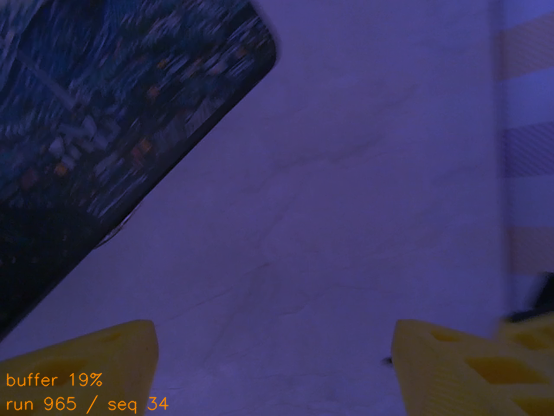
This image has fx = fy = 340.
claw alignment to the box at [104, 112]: left 6.5 centimeters, up 4.9 centimeters
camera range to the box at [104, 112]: 12.9 centimeters
